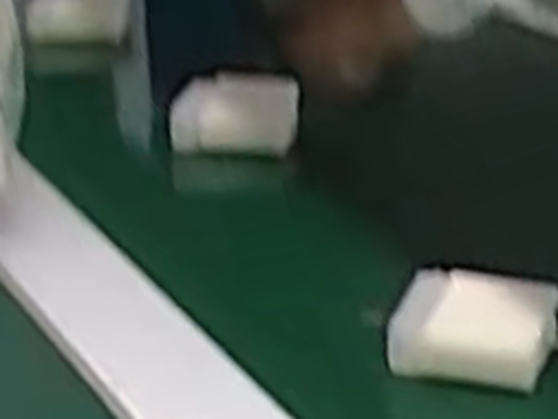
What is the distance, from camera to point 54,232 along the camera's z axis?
58.8 cm

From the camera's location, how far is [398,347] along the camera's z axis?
1.588 ft

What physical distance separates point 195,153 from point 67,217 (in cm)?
9.3

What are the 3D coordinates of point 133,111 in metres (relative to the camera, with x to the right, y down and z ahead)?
(-0.080, -0.054, 0.875)

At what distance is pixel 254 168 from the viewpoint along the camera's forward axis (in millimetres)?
678

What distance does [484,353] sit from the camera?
471 millimetres

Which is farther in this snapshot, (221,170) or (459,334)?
(221,170)

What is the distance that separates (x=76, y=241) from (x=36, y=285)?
26 millimetres

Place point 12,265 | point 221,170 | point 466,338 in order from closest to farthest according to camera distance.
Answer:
point 466,338 → point 12,265 → point 221,170

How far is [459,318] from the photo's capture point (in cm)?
48.8

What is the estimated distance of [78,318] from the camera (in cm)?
54.6

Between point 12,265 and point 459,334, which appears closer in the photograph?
point 459,334

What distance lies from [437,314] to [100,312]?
0.404ft

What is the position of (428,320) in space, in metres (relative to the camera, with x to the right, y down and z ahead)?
(0.047, 0.035, 0.485)

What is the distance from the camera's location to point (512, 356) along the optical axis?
1.544 feet

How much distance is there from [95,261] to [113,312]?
0.033 metres

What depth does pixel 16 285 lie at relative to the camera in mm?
561

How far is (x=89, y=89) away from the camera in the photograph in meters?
0.866

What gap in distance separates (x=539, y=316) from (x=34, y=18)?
418 mm

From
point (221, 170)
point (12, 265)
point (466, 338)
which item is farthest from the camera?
point (221, 170)

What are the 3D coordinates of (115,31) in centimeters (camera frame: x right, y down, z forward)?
(-8.3, -9.1, 81.7)

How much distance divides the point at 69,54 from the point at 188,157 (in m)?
0.185
